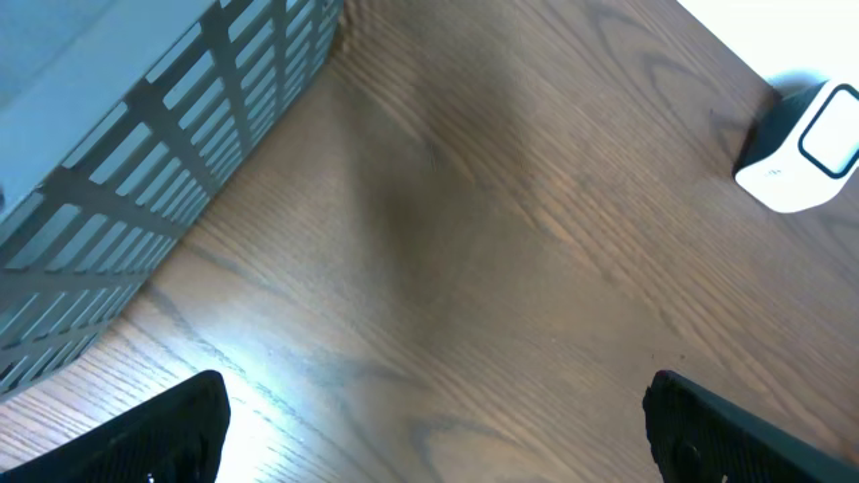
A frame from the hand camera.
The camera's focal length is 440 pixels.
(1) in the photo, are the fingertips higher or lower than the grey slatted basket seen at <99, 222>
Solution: lower
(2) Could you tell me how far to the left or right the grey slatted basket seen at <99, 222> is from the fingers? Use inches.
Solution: 5.6in to the left
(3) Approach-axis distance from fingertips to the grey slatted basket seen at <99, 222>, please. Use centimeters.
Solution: 9.9cm
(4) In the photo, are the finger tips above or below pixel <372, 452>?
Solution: above
